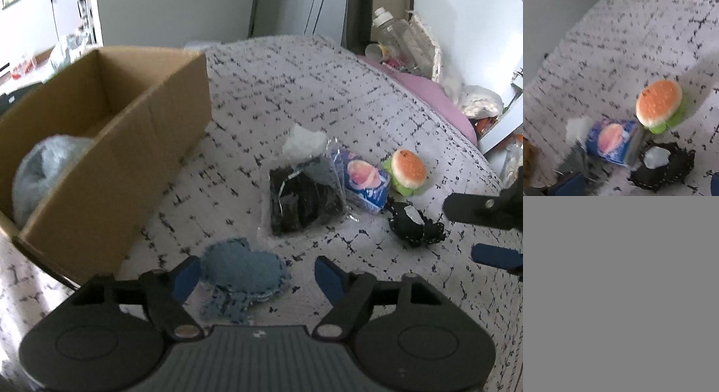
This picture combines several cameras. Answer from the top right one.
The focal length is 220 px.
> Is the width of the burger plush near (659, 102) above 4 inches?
No.
